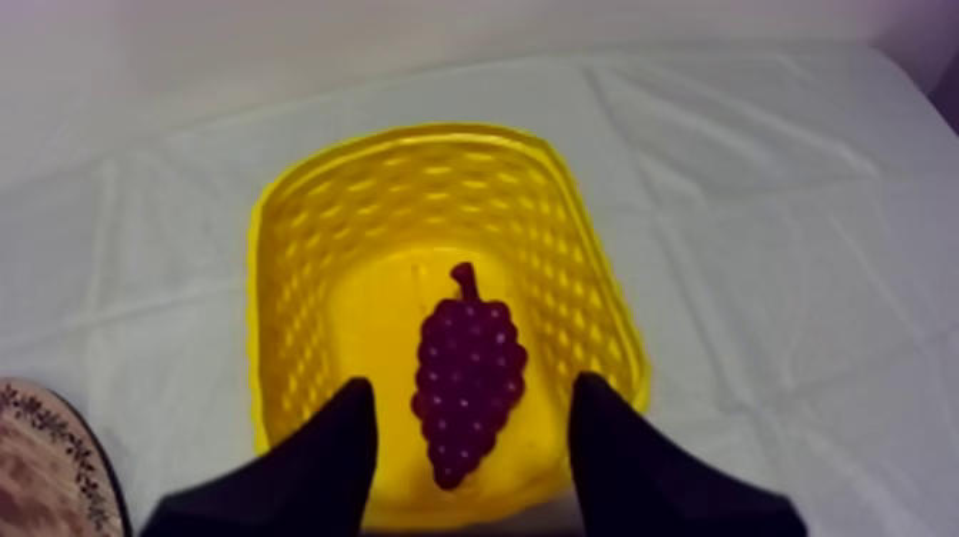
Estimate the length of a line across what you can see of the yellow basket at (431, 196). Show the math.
Actual size ≈ 18.1 cm
Opposite edges: (250, 350), (622, 303)
Apparent size = √((622 - 250)² + (350 - 303)²) = 375 px
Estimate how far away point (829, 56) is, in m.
0.567
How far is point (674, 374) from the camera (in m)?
0.353
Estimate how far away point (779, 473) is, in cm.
31.4
